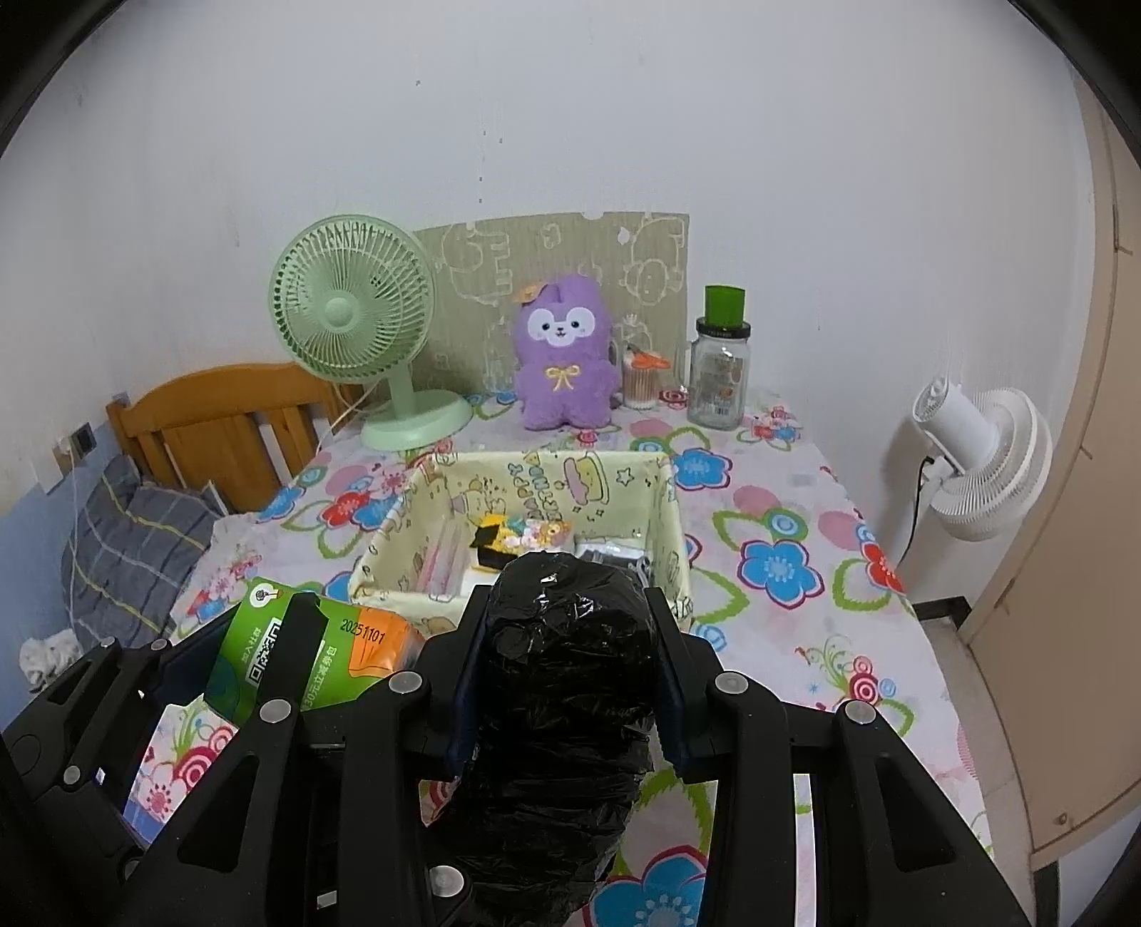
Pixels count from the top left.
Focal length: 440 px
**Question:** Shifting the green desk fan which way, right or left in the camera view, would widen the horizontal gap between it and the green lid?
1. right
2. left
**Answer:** 2. left

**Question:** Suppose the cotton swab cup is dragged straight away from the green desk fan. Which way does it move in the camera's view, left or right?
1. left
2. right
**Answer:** 2. right

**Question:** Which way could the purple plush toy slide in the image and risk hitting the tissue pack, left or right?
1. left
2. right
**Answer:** 1. left

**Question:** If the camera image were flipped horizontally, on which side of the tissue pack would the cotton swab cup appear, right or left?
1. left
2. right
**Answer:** 1. left

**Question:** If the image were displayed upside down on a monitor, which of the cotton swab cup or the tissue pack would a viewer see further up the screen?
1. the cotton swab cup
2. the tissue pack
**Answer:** 2. the tissue pack

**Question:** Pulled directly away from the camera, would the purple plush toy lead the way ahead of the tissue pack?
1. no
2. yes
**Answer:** 2. yes

